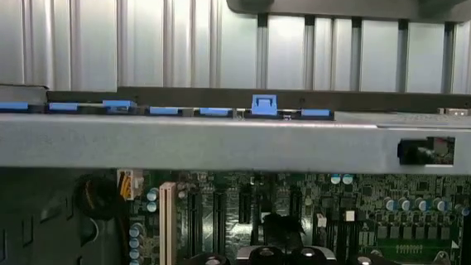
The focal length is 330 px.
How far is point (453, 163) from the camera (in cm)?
11.1
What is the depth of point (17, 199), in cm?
15.5
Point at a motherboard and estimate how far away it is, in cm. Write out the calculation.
Pixel: (406, 219)
Endpoints: (129, 221), (463, 230)
Span in pixels = √((463 − 129)² + (230 − 221)²) = 334 px
Physical span ≈ 27.3 cm
Depth = focal length × physical span ÷ span in pixels = 330 × 27.3 ÷ 334 = 27.0 cm
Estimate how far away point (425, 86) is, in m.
0.277
